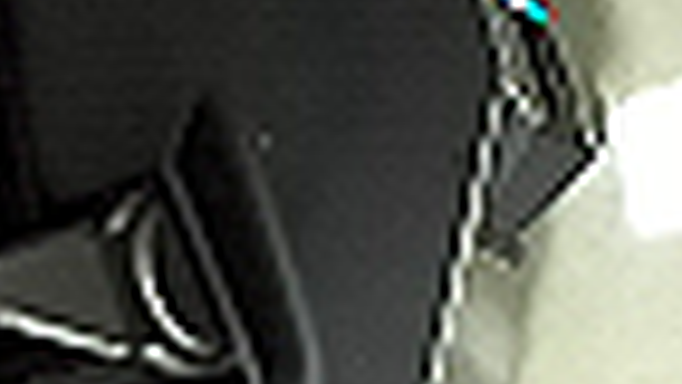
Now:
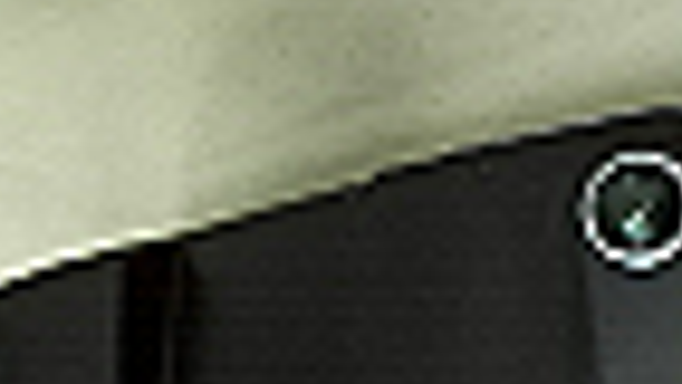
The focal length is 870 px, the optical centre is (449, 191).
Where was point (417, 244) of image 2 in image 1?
out of view
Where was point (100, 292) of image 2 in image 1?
out of view
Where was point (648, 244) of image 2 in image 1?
out of view
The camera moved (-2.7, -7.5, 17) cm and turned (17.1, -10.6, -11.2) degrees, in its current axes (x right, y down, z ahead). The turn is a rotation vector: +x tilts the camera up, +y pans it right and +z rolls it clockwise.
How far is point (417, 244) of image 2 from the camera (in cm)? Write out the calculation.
Same point in image 1: out of view, so can't triangulate
Depth ≈ 46.1 cm
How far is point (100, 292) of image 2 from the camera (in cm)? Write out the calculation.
Same point in image 1: out of view, so can't triangulate
Depth ≈ 58.7 cm
